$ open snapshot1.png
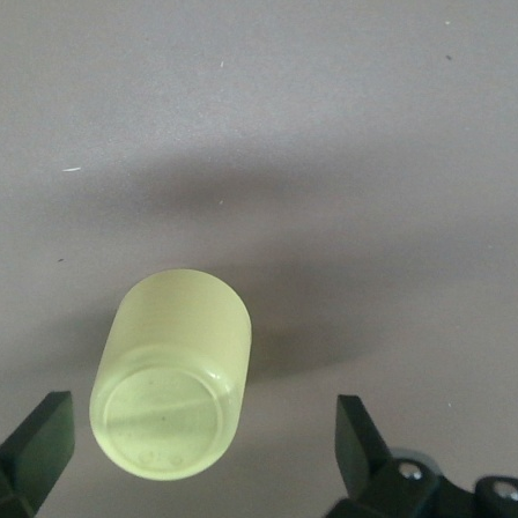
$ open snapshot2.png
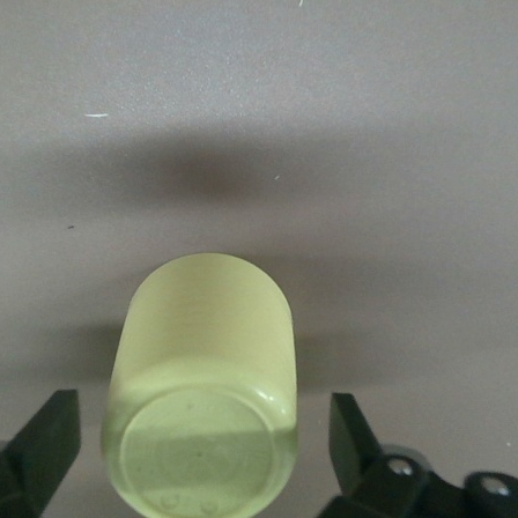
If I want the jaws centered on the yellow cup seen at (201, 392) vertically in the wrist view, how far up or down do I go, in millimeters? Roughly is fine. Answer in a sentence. Go 24 mm up.
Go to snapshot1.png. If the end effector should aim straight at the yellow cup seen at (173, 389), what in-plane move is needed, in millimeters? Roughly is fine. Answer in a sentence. The offset is 13 mm to the left and 6 mm up.
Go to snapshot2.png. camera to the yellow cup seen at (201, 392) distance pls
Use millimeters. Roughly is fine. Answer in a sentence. The camera is 120 mm from the yellow cup seen at (201, 392).
